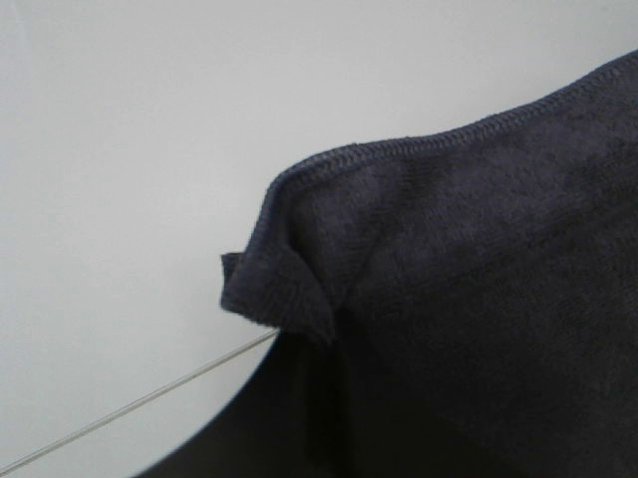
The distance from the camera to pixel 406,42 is 0.432 m.
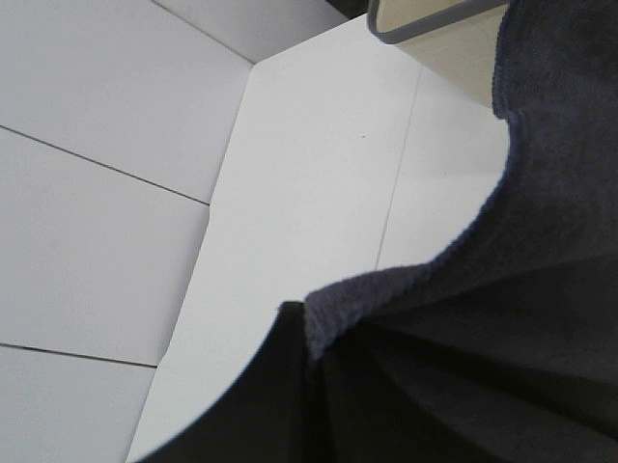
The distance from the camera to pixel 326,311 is 0.108 m.
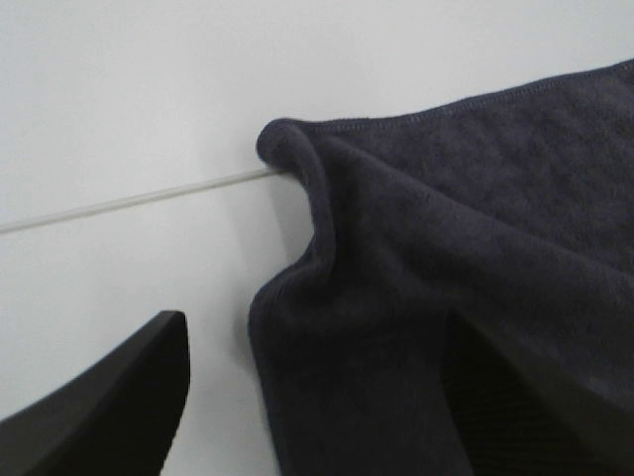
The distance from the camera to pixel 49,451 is 0.063 m.
